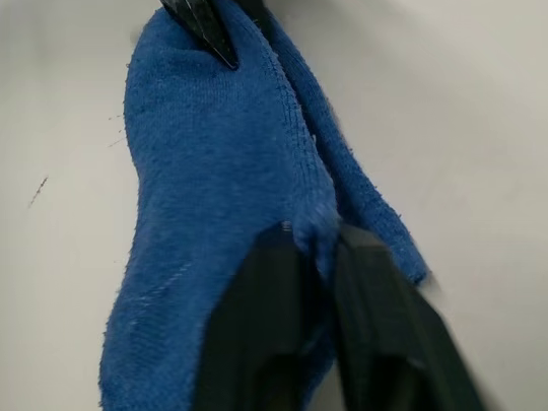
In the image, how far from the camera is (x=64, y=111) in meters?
0.19

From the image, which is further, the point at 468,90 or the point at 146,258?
the point at 468,90

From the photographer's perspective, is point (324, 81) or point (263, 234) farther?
point (324, 81)

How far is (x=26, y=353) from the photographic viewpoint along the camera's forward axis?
0.434 ft

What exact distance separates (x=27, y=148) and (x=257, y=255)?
161 mm

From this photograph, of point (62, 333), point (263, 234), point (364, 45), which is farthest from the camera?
point (364, 45)

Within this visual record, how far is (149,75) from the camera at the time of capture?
0.500 feet

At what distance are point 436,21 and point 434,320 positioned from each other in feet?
0.45

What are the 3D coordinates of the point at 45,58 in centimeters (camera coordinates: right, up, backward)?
(-12.8, 8.2, -21.6)

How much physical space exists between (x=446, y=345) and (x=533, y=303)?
0.181ft

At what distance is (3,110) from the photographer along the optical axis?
0.669 ft

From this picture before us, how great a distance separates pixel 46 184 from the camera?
169mm

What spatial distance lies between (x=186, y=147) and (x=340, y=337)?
8.7 centimetres

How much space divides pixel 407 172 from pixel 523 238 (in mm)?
38

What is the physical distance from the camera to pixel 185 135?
0.449ft

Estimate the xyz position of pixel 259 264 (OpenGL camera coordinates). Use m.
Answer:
(-0.003, -0.011, -0.074)

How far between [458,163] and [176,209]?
9.0 cm

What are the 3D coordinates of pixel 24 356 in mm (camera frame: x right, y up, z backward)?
(-83, -50, -132)

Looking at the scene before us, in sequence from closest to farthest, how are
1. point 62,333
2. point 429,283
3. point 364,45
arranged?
1. point 429,283
2. point 62,333
3. point 364,45

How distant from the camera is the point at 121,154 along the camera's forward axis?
16.4 cm

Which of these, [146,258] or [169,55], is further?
[169,55]

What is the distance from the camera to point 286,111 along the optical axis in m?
0.12

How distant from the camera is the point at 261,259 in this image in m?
0.07
